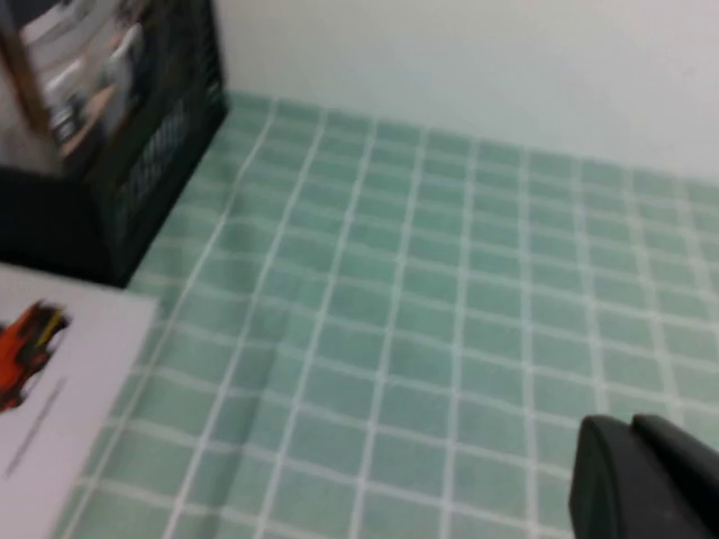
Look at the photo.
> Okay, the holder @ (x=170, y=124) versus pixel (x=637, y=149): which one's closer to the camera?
That would be the holder @ (x=170, y=124).
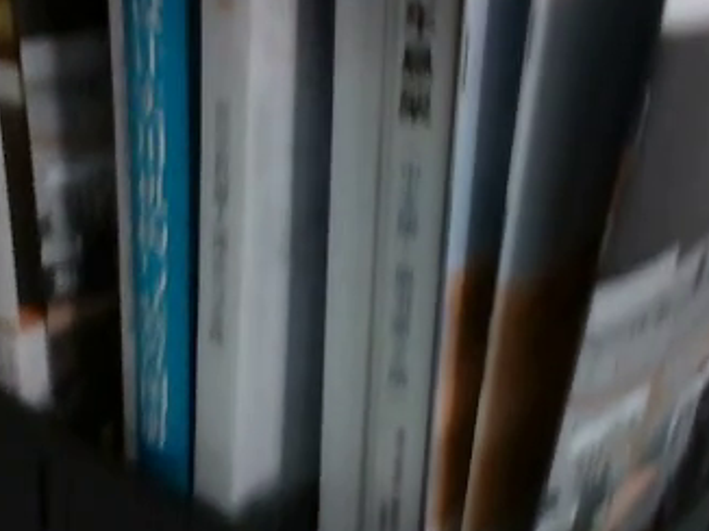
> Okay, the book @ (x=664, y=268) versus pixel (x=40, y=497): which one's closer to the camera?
That would be the book @ (x=664, y=268).
